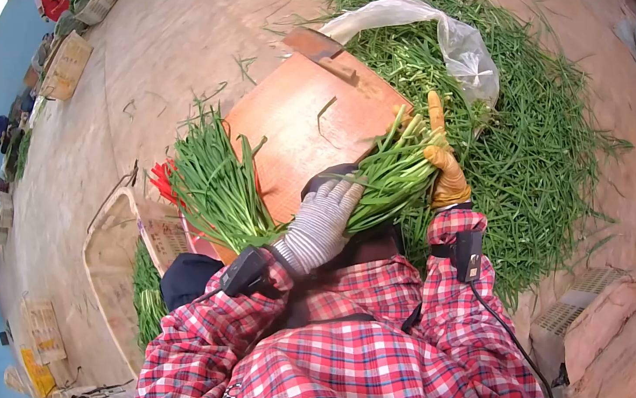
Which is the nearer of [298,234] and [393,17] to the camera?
[298,234]

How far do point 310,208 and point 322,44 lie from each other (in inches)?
19.47

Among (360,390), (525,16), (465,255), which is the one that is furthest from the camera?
(525,16)

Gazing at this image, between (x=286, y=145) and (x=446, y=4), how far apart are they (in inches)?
38.86

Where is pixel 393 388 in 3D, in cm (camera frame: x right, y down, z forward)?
(6.4, 16.4, 18.3)

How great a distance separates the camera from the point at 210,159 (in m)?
0.64

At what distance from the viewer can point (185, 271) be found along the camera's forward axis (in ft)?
1.72

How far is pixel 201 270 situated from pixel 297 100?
464 millimetres

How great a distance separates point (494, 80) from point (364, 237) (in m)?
0.62

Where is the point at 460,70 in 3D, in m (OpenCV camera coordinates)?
(0.385, -0.344, 0.591)

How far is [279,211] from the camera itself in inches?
24.45

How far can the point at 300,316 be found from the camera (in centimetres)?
36.8

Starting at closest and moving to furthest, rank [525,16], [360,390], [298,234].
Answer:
[360,390], [298,234], [525,16]

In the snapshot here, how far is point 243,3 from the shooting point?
1.08 meters

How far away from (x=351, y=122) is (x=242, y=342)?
0.51 meters

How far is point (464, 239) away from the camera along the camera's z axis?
1.017 ft

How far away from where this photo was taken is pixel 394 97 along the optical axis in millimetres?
589

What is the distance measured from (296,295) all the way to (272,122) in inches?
16.77

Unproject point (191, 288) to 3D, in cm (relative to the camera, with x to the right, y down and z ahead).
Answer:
(-26.0, 18.5, 48.8)

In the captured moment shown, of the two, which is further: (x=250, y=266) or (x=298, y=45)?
(x=298, y=45)

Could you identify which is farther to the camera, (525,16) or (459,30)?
(525,16)

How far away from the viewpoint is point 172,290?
488 mm

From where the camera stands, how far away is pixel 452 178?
13.16 inches
